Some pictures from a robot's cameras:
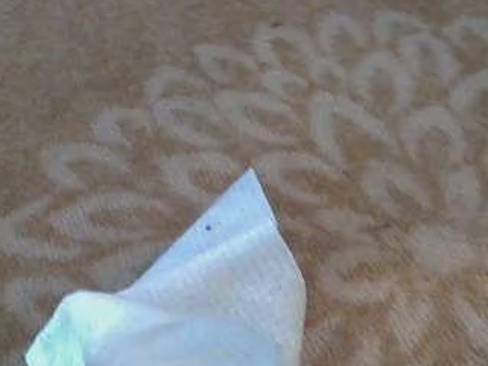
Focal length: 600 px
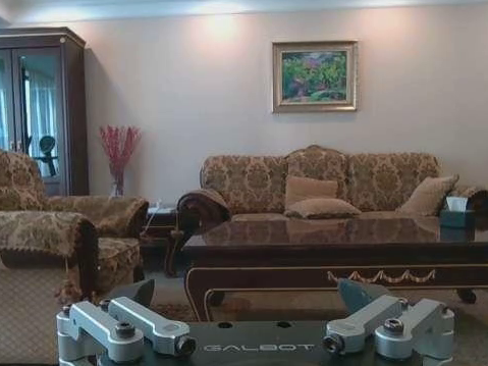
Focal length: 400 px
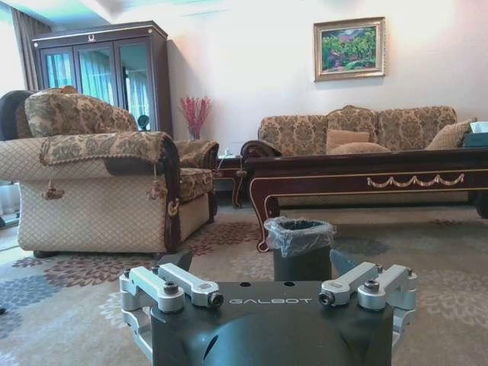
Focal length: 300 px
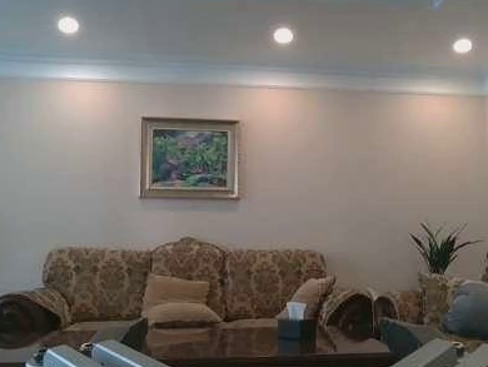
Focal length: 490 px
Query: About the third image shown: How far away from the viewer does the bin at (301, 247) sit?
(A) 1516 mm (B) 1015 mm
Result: (B) 1015 mm
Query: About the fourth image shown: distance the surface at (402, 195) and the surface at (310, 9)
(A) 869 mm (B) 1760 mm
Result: (B) 1760 mm
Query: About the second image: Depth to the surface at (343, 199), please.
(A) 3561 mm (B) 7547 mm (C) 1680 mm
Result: (A) 3561 mm
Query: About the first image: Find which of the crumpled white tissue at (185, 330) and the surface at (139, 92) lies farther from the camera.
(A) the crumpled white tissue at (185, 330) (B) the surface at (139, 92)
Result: (B) the surface at (139, 92)
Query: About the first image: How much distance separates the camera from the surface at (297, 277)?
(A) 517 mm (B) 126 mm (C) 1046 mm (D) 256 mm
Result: (D) 256 mm
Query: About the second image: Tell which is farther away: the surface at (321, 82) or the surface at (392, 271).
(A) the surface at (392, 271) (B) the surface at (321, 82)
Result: (B) the surface at (321, 82)
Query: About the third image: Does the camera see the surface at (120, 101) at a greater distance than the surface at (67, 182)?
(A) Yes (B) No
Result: (A) Yes
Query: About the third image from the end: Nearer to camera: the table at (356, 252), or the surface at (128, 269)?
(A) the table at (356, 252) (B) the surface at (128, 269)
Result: (A) the table at (356, 252)
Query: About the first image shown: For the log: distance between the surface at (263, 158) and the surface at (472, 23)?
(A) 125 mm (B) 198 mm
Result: (B) 198 mm
